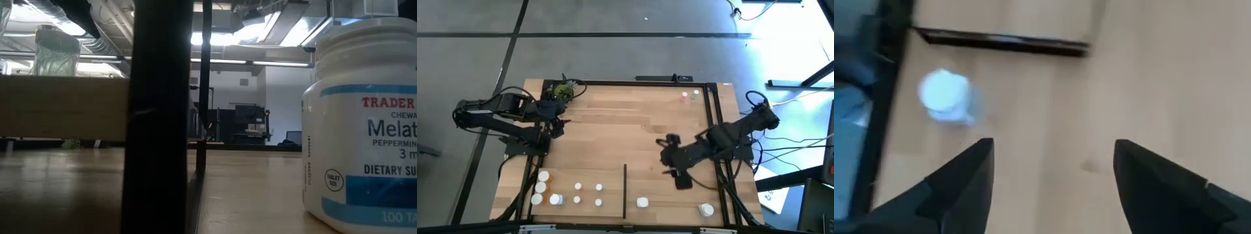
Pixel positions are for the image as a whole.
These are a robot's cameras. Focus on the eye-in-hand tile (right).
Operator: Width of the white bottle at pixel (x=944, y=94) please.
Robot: 0.052m
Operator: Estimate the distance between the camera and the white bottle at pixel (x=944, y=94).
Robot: 0.307m
